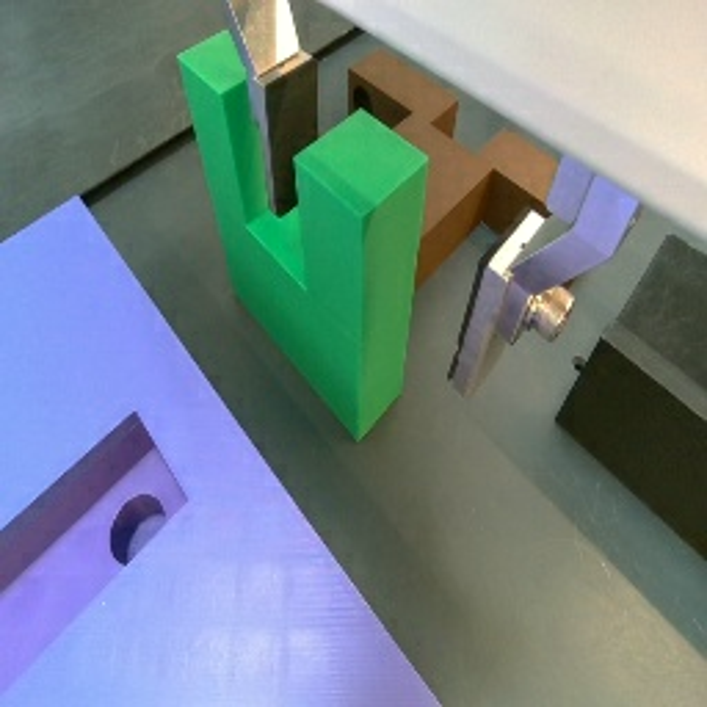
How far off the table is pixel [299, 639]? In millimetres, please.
Its height is 54 mm.
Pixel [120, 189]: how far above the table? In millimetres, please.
Its height is 0 mm.
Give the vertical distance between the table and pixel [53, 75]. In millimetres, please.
It's 48 mm up.
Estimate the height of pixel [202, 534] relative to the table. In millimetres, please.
Its height is 54 mm.
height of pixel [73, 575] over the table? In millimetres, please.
It's 33 mm up.
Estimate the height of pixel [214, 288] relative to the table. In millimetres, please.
Its height is 0 mm.
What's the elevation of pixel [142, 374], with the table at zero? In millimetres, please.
It's 54 mm up.
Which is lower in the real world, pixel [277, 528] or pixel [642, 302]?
Pixel [642, 302] is lower.
